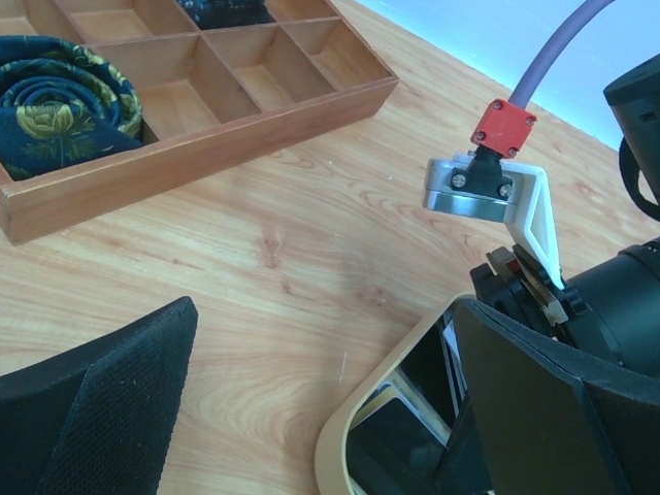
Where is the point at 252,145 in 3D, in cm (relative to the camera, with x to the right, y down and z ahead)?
(-5.9, -7.6, 33.6)

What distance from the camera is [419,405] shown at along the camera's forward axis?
0.288m

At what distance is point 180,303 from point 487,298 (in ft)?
0.426

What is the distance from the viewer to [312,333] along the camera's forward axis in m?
0.303

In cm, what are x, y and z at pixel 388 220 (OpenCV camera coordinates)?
(5.1, -2.4, 39.5)

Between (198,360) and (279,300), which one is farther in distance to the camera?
(279,300)

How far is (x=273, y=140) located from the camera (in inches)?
13.97

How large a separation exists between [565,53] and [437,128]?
0.936ft

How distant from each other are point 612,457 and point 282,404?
0.731 feet

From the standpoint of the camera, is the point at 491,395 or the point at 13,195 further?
the point at 13,195

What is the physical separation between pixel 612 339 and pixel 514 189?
7.2 cm

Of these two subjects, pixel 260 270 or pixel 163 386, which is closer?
pixel 163 386

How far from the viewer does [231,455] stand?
24.1cm

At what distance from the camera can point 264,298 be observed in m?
0.300

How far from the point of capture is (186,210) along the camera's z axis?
306mm

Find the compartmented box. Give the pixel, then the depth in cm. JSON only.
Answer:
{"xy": [192, 155], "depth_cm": 29.0}

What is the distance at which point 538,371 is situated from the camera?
3.53 inches

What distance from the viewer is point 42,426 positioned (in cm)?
6.9
